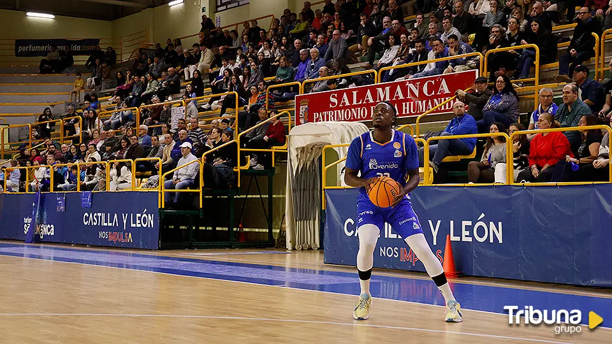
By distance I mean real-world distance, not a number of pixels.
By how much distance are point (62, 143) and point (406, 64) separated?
14.5 meters

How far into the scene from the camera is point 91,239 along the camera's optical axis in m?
19.9

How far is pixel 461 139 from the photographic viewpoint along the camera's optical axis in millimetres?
13484

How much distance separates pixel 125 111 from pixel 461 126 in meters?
15.4

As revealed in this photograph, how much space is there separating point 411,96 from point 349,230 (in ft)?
12.8

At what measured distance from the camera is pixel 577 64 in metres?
14.4

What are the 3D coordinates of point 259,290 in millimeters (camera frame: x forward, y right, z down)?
(10086, -569, 1465)

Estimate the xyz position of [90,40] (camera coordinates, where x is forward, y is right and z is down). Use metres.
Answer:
(38.31, -10.07, -6.16)

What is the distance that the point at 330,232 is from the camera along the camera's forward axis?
13.8m

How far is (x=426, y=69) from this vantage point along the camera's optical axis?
1686 centimetres

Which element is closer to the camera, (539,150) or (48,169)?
(539,150)

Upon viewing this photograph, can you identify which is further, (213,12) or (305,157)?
(213,12)

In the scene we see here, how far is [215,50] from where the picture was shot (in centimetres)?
2862

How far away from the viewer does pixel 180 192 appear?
18016mm

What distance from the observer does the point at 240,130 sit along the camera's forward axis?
19.8m

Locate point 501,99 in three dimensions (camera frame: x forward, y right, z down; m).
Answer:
(14.03, 3.35, -1.25)

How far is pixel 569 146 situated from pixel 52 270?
8127 mm

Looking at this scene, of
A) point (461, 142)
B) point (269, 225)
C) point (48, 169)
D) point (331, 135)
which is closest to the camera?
point (461, 142)

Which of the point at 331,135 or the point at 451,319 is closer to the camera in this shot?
the point at 451,319

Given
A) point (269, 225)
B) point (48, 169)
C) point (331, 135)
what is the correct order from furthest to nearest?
point (48, 169)
point (269, 225)
point (331, 135)

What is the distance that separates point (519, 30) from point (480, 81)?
220 centimetres

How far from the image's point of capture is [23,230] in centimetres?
2252

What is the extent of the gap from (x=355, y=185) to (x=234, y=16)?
26.6 m
